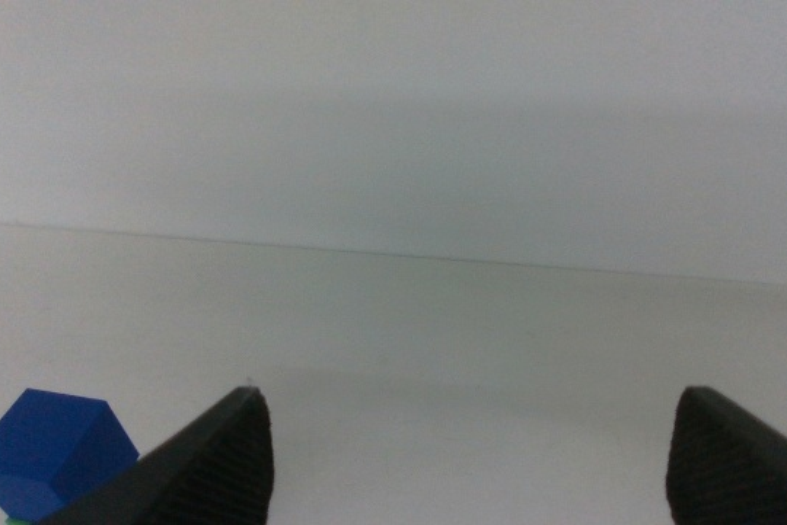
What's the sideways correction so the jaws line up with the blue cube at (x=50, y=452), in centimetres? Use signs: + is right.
-19.5
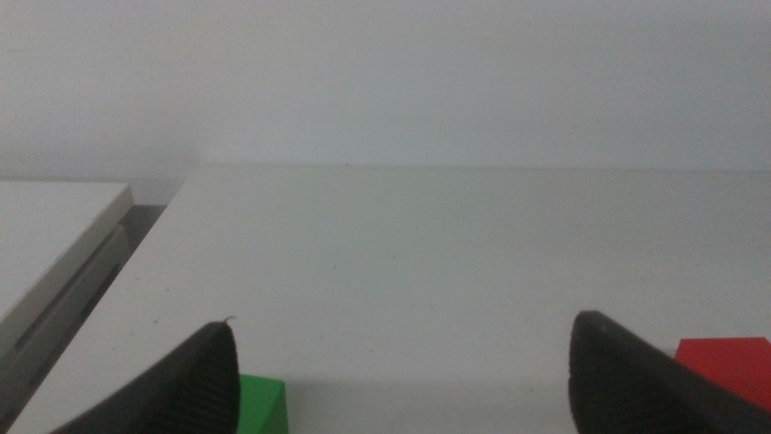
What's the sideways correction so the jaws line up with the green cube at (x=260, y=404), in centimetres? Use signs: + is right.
-6.6
